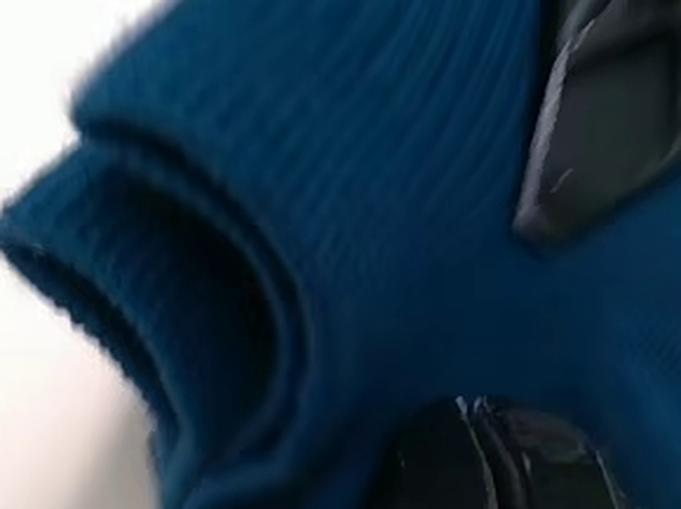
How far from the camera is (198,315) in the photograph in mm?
69

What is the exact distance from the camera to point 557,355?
0.323 ft

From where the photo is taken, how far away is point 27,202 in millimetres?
67

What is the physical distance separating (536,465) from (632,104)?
0.042 metres

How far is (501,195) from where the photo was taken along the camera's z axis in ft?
0.302

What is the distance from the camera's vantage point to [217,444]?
0.235ft

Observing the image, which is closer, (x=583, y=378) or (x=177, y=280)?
(x=177, y=280)

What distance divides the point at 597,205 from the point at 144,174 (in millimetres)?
49

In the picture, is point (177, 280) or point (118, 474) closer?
point (177, 280)

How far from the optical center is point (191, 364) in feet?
0.226

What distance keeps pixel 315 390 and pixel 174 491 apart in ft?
0.046

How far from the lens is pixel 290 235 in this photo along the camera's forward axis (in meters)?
0.070

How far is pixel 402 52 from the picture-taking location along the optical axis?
8.4 centimetres

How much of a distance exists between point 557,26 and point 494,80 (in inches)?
0.40

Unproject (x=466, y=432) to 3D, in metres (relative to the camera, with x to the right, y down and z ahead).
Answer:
(0.011, 0.015, 0.077)

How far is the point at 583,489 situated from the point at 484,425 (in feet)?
0.040

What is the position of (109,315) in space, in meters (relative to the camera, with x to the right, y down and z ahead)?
(-0.017, 0.004, 0.068)

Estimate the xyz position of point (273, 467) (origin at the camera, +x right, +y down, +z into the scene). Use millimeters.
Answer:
(-5, 17, 72)

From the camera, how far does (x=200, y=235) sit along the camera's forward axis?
0.230ft

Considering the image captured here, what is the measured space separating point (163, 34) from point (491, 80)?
3.4 centimetres

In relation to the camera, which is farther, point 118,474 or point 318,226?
point 118,474
